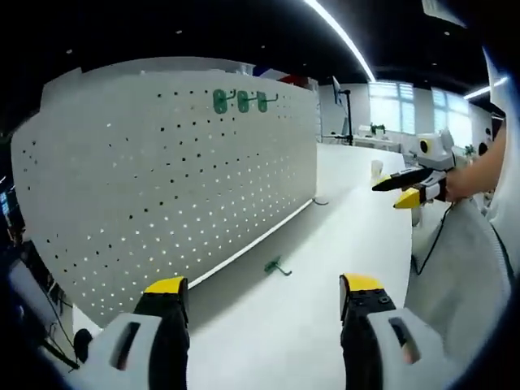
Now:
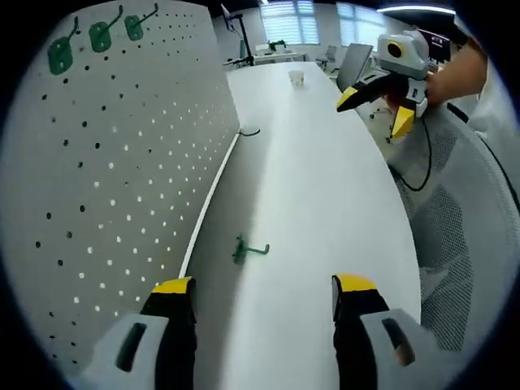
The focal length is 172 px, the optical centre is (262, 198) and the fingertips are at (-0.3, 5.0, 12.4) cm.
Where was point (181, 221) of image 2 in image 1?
[238, 238]
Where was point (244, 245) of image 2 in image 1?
[277, 264]
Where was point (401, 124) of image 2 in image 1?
[404, 198]
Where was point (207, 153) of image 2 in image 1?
[283, 202]
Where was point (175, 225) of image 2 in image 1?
[233, 237]
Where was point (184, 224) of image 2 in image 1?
[239, 240]
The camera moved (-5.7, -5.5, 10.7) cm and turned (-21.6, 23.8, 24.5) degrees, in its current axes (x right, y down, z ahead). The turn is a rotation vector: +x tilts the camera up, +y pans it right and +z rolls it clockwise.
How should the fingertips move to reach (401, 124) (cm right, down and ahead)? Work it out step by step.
In image 1: (404, 198)
Lens distortion: noticeable, but triangulation still works here
With the camera's turn undone = (404, 198) rotated by (21.6, -23.8, -24.5) degrees = (297, 97)
Disparity in x = 297 - 401 = -104 px
Pixels from centre = 297 - 262 = 35 px
Depth = (focal length · move right - pixels from centre · move ahead) / disparity = (172 · (-5.7) - 35 · 10.7) / (-104) = (-980.4 - 374.5) / (-104) = -1354.9 / (-104) = 13.0 cm
Right of the camera ≈ 15.4 cm
Down from the camera ≈ -8.1 cm
Offset = (right, down, depth) - fingertips = (15.4, -8.1, 13.0) - (-0.3, 5.0, 12.4) = (15.7, -13.1, 0.6) cm
Would the fingertips close on that exact spot? no
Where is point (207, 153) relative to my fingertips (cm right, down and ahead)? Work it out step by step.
In image 1: (283, 202)
Lens distortion: too large to triangulate
Depth by eye ≈ 29.5 cm
Right of the camera ≈ -10.0 cm
Down from the camera ≈ -8.0 cm
Offset = (right, down, depth) - fingertips = (-10.0, -8.0, 29.5) - (-0.3, 5.0, 12.4) = (-9.7, -13.0, 17.1) cm
Would the fingertips close on that exact spot? no
